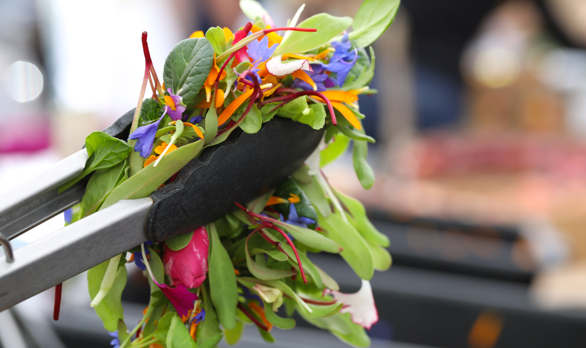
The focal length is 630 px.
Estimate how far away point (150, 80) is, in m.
0.26
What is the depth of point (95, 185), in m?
0.26
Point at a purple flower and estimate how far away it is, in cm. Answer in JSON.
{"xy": [341, 60], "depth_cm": 28.1}
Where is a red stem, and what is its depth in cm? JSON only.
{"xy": [279, 231], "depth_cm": 27.5}
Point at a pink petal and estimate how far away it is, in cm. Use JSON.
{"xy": [188, 261], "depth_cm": 26.2}
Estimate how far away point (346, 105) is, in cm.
28.0
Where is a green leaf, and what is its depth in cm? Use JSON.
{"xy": [222, 282], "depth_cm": 26.9}
